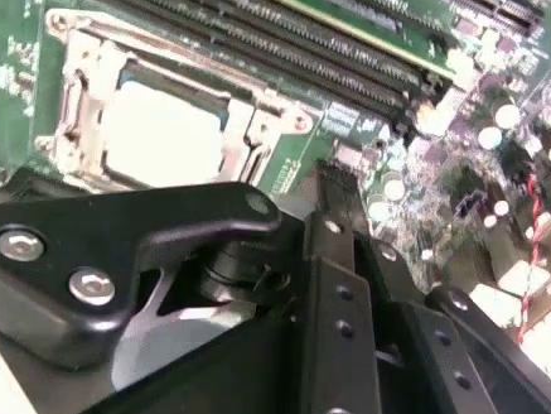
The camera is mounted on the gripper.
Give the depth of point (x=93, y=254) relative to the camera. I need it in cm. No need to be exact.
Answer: 8 centimetres
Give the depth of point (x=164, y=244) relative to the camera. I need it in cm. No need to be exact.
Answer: 9 centimetres
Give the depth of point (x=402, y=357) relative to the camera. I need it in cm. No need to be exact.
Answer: 9 centimetres
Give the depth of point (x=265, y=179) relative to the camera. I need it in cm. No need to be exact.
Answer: 21 centimetres
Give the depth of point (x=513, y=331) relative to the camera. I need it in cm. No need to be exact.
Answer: 21 centimetres
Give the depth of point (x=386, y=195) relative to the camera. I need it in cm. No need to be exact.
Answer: 20 centimetres
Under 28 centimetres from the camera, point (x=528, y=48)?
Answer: yes
